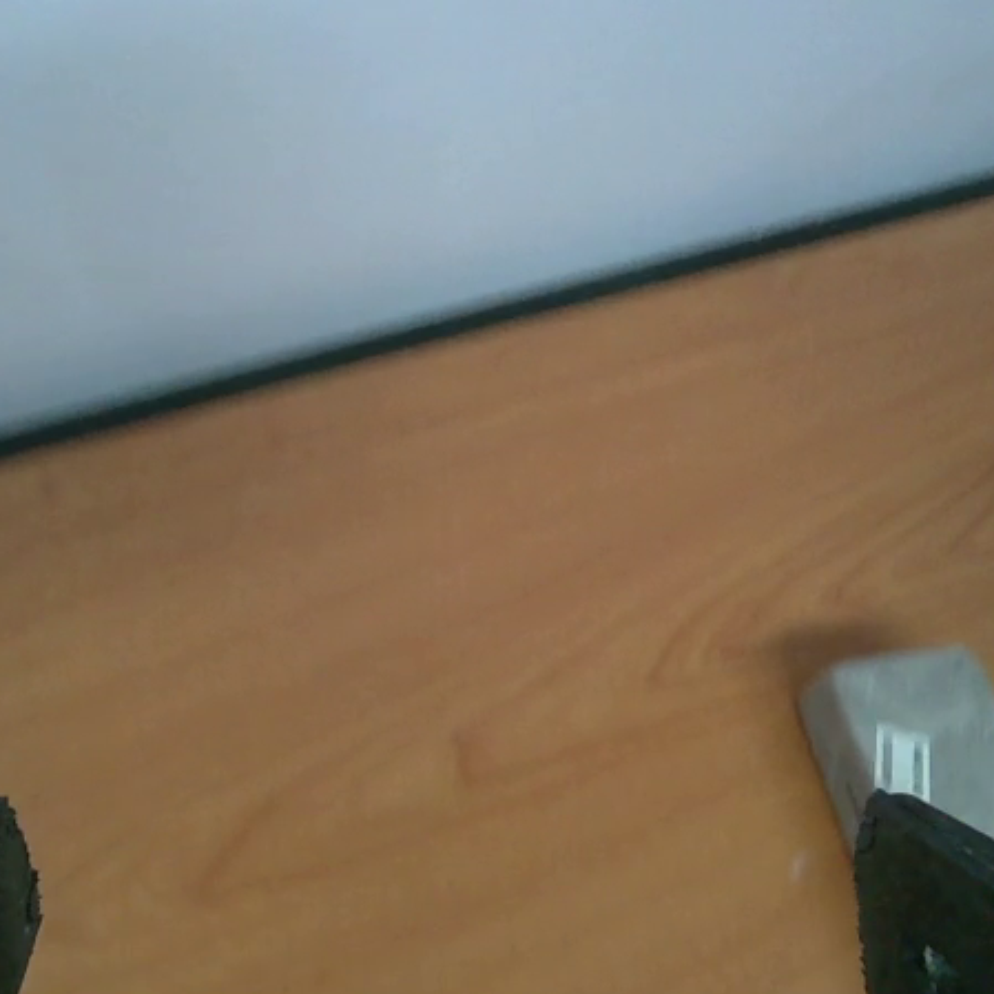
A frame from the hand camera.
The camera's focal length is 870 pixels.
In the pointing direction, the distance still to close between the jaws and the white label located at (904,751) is 18.9 centimetres.
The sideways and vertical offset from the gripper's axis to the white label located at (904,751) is 17.6 centimetres to the right and 13.8 centimetres down.
